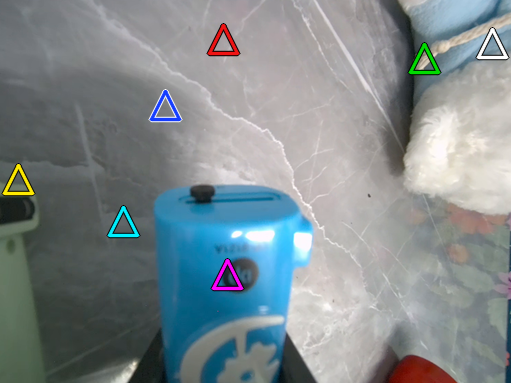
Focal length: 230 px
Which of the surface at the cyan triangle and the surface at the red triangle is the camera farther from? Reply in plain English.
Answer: Farther: the surface at the red triangle
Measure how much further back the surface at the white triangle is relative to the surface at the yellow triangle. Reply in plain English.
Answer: Looks like 0.107 m.
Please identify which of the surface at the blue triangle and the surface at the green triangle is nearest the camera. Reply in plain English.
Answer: The surface at the blue triangle is nearer the lens.
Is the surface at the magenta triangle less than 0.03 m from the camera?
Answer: no
